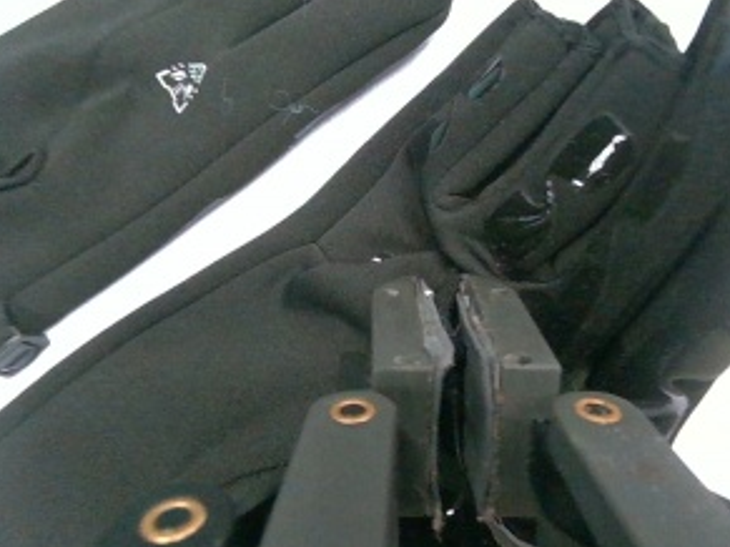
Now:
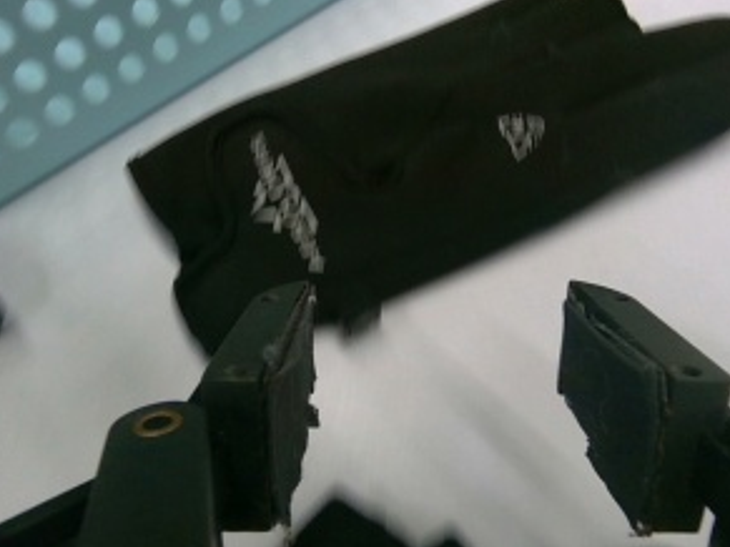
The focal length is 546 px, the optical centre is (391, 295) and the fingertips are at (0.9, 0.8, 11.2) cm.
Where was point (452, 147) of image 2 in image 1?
[102, 115]
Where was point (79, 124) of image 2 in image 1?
out of view
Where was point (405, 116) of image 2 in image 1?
[47, 88]
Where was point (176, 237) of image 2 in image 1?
out of view
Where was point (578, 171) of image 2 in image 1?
[248, 117]
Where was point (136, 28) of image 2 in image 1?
out of view
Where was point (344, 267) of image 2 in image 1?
out of view
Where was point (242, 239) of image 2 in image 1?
out of view
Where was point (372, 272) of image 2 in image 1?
[16, 285]
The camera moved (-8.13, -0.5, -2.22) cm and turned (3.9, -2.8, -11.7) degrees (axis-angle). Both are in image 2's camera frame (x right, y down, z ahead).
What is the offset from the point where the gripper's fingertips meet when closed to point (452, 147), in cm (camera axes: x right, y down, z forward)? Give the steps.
Match in image 1: (102, 115)
Lens distortion: small
With the camera's turn undone = (102, 115) rotated by (-3.9, 2.8, 11.7) degrees = (178, 109)
Parallax in x = 178 - 452 = -274 px
Pixels from centre = 178 - 391 = -213 px
Depth = (focal length · move right - pixels from centre · move ahead) / parallax = (546 · (-8.13) - (-213) · (-2.22)) / (-274) = (-4438.98 - 472.86) / (-274) = -4911.84 / (-274) = 17.9 cm
Right of the camera = (x - centre x) · depth / focal length = (452 - 391) · 17.9 / 546 = 2.0 cm
Down from the camera = (y - centre y) · depth / focal length = (147 - 295) · 17.9 / 546 = -4.9 cm
Offset = (right, down, depth) - fingertips = (2.0, -4.9, 17.9) - (0.9, 0.8, 11.2) = (1.1, -5.7, 6.7) cm
Is that point where the fingertips would close? no
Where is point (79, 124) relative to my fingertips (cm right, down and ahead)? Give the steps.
Match in image 1: out of view, so can't triangulate
Estimated depth ≈ 20.2 cm
Right of the camera ≈ -11.7 cm
Down from the camera ≈ -6.4 cm
Offset = (right, down, depth) - fingertips = (-11.7, -6.4, 20.2) - (0.9, 0.8, 11.2) = (-12.6, -7.2, 9.0) cm
Is that point where the fingertips would close? no
